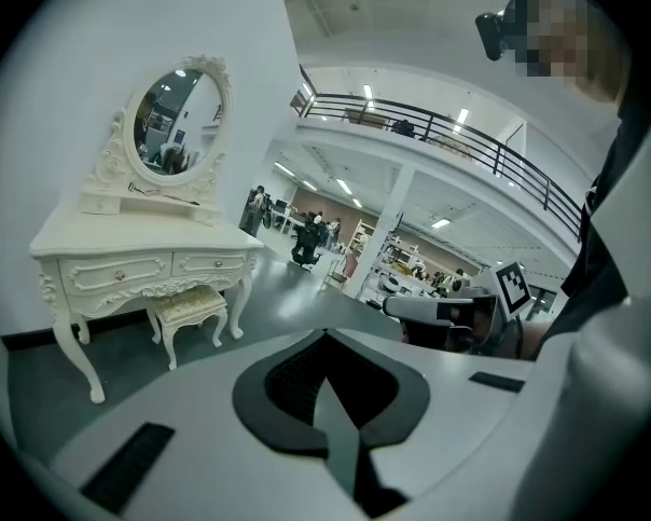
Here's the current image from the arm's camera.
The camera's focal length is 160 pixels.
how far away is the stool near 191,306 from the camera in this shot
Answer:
Roughly 2.0 ft.
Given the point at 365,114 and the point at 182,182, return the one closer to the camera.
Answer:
The point at 182,182 is nearer the lens.
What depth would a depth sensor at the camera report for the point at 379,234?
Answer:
Somewhere near 8.2 ft.
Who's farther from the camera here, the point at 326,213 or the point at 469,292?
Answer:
I think the point at 326,213.
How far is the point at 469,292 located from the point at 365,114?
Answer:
~12.4 ft
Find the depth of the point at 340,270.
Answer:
The camera is 12.6 ft from the point at 340,270.
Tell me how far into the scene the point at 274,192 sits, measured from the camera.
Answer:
About 14.3 ft.
